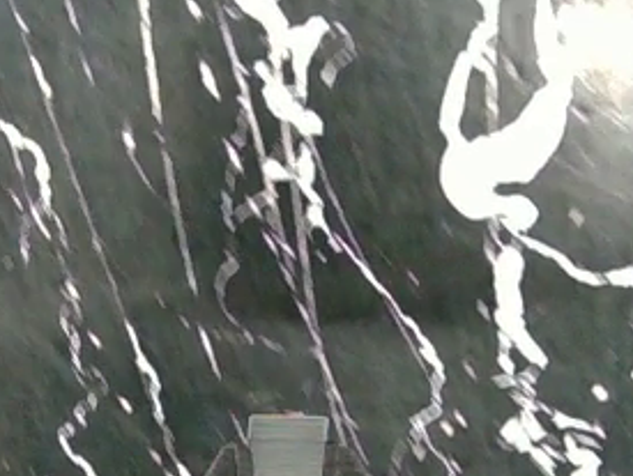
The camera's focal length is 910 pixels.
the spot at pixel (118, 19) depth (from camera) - 6.1in
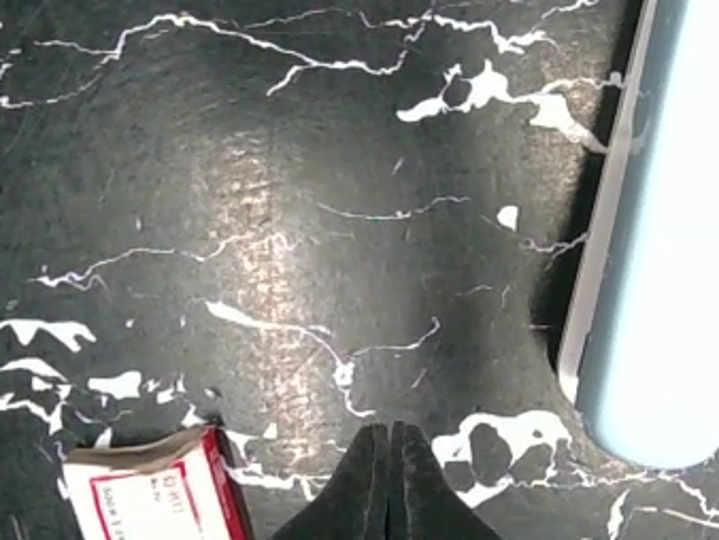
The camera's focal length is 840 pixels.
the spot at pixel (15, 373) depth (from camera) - 8.9in
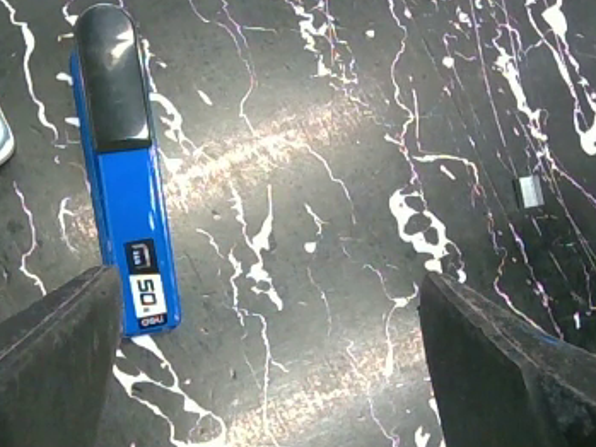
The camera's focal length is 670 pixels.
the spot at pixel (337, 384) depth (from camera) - 13.7in
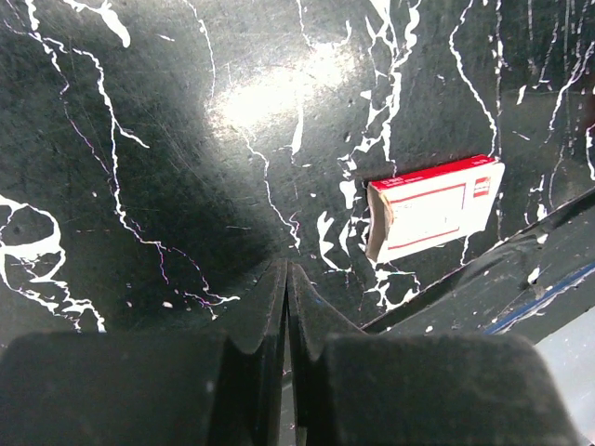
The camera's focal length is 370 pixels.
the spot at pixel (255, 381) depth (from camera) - 2.0in
